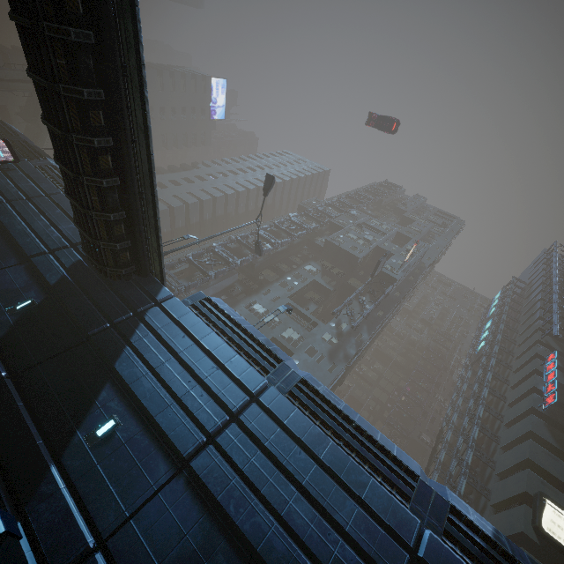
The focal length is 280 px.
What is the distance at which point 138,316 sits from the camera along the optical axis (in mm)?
11750

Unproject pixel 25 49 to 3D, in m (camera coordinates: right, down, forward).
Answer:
(-7.80, -7.05, 8.56)

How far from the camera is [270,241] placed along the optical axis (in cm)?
4028

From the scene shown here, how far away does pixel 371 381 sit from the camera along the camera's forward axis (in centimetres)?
5822

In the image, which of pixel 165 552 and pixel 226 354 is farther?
pixel 226 354

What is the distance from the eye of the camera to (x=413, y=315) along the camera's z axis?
254 ft

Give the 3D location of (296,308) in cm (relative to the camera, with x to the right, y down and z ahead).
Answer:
(178, 330, 3459)

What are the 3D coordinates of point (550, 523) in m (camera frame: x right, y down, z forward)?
(17.80, 16.04, 18.70)

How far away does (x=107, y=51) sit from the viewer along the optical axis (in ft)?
26.5

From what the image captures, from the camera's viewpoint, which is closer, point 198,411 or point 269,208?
point 198,411

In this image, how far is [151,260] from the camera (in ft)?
44.5

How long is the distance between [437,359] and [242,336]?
66.2 m

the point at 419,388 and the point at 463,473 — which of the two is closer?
the point at 463,473

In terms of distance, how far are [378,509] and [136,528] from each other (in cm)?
644

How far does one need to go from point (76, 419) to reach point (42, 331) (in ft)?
13.3

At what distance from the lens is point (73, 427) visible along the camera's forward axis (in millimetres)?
8352

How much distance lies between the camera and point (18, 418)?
8102mm

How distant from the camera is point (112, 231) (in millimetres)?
11469

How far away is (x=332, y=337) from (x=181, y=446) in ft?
83.0

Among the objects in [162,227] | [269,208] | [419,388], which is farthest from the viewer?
[269,208]

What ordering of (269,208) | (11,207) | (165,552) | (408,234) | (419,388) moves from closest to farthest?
(165,552) < (11,207) < (408,234) < (419,388) < (269,208)

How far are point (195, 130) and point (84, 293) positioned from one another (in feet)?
257

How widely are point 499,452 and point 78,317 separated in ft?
117
